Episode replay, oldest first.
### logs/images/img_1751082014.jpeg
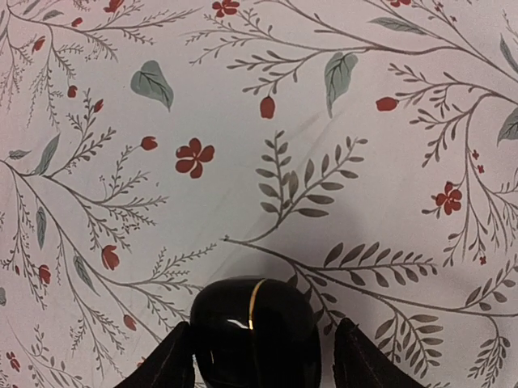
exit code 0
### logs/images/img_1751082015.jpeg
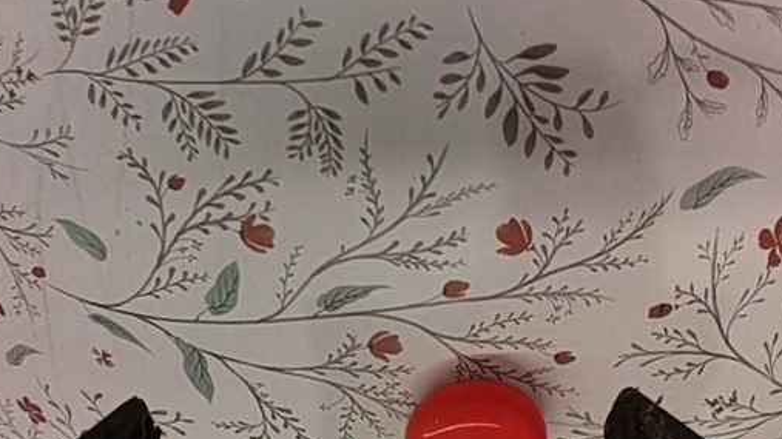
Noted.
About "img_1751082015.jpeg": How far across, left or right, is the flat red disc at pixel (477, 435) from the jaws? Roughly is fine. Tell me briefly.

3 centimetres right.

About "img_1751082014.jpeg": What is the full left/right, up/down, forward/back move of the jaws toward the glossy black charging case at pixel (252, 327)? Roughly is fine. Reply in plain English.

To get to the glossy black charging case at pixel (252, 327): 0 centimetres left, 2 centimetres up and 1 centimetre back.

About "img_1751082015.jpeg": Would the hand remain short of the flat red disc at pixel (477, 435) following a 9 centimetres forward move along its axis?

No

